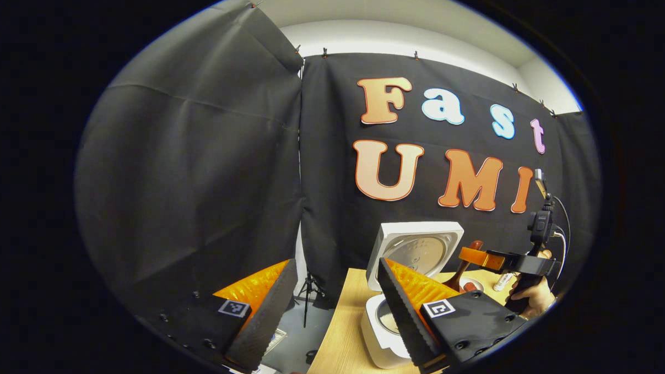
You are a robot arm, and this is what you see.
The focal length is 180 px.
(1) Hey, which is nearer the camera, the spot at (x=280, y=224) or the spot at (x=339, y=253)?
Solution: the spot at (x=280, y=224)
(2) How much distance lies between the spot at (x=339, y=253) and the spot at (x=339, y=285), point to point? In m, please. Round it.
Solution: 0.31 metres
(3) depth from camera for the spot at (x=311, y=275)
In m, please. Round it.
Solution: 1.03 metres
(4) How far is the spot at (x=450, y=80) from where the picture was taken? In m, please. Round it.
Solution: 0.59 metres
